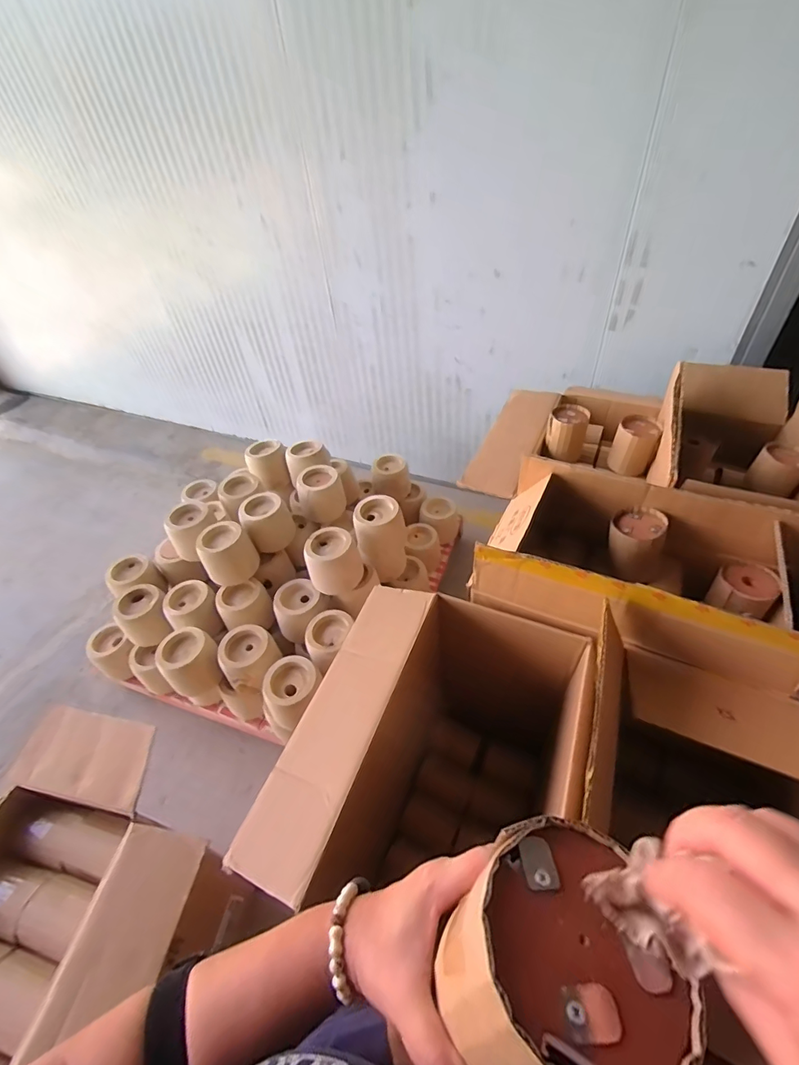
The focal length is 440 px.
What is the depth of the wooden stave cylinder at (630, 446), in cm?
98.2
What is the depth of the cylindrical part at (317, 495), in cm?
135.8
